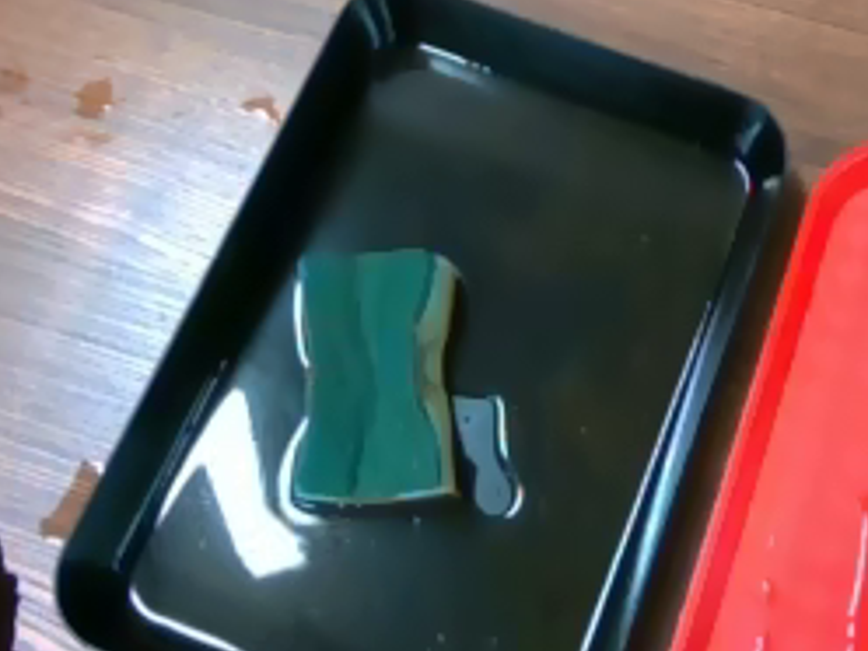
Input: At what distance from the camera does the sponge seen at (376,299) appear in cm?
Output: Approximately 42.4cm.
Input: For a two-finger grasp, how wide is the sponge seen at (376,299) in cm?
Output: Approximately 4.9cm.
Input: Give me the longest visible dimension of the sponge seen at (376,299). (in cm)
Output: Approximately 9.1cm.
